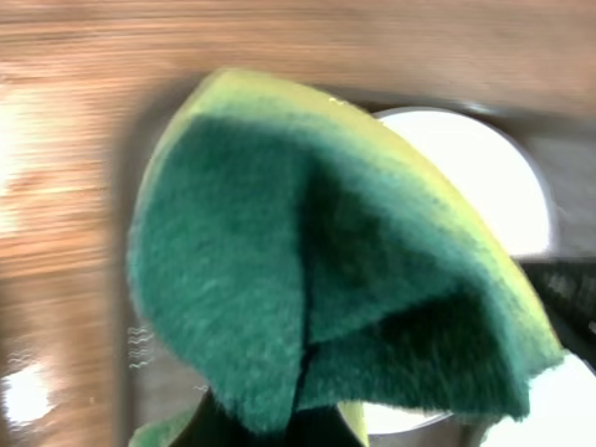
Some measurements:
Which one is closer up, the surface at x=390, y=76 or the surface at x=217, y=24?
surface at x=217, y=24
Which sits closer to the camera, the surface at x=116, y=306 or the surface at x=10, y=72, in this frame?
surface at x=10, y=72
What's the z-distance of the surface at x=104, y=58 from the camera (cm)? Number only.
17.9
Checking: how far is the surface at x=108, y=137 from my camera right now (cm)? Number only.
18.6
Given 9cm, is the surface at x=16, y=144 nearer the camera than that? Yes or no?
No.
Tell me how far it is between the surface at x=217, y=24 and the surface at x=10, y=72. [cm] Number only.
9.5
